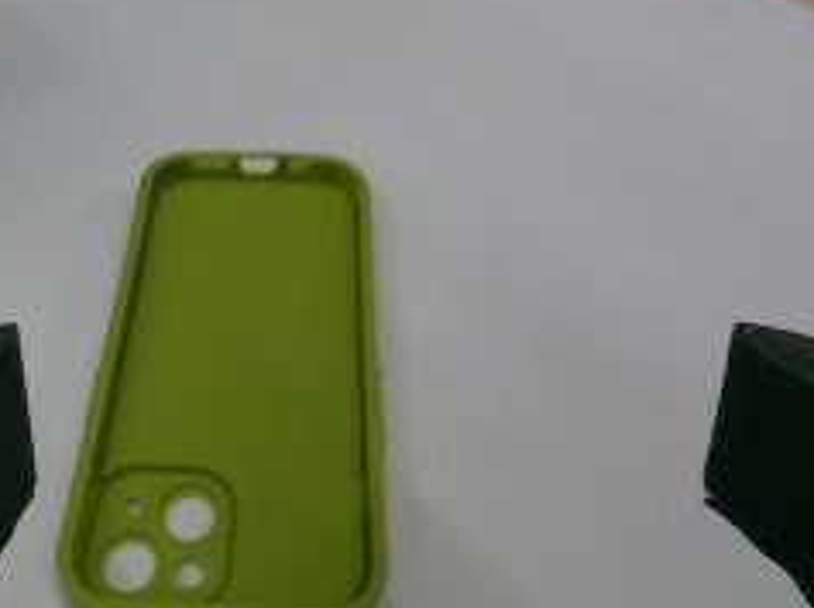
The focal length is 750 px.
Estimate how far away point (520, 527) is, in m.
0.191
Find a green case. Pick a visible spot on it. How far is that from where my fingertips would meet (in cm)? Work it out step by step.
Where the fingertips would meet: pixel (362, 362), depth ≈ 11.2 cm
Green case: pixel (221, 520), depth ≈ 18.8 cm
Ahead = object depth - fingertip depth = 18.8 - 11.2 = 7.6 cm
Right of the fingertips ≈ -2.9 cm
Down from the fingertips ≈ 4.6 cm
Straight-line distance = √(ahead² + right² + down²) = √(7.6² + (-2.9)² + 4.6²) = 9.3 cm
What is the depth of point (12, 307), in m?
0.228
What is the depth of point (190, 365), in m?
0.216
